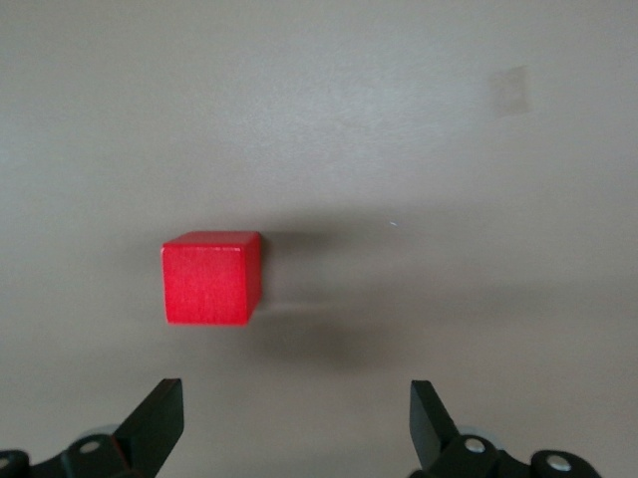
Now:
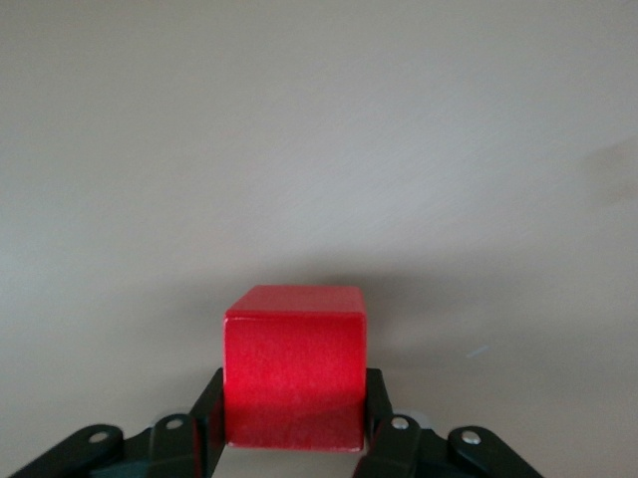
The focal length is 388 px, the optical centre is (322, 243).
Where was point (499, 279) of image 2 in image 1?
[390, 166]
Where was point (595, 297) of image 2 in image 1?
[454, 183]
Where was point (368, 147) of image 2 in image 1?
[303, 58]
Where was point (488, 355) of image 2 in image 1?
[378, 220]
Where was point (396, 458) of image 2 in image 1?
on the gripper
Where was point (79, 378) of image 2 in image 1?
[78, 223]
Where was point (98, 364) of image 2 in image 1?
[92, 213]
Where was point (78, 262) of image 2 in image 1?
[75, 132]
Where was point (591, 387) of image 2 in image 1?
[445, 246]
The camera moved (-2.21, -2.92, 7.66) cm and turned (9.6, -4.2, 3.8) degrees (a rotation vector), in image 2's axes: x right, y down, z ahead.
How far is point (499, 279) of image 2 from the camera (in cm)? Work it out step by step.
In image 1: (390, 166)
Lens distortion: small
Corrected for the turn = (390, 166) rotated by (-9.6, 4.2, -3.8) degrees = (415, 226)
Parallax in x = 415 - 499 = -84 px
Pixels from centre = 415 - 322 = 93 px
Depth = (focal length · move right - pixels from centre · move ahead) / parallax = (388 · (-2.21) - 93 · 7.66) / (-84) = (-857.48 - 712.38) / (-84) = -1569.86 / (-84) = 18.7 cm
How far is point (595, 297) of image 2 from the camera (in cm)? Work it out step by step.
In image 1: (454, 183)
Lens distortion: small
Corrected for the turn = (454, 183) rotated by (-9.6, 4.2, -3.8) degrees = (482, 238)
Parallax in x = 482 - 595 = -113 px
Pixels from centre = 482 - 322 = 160 px
Depth = (focal length · move right - pixels from centre · move ahead) / parallax = (388 · (-2.21) - 160 · 7.66) / (-113) = (-857.48 - 1225.6) / (-113) = -2083.08 / (-113) = 18.4 cm
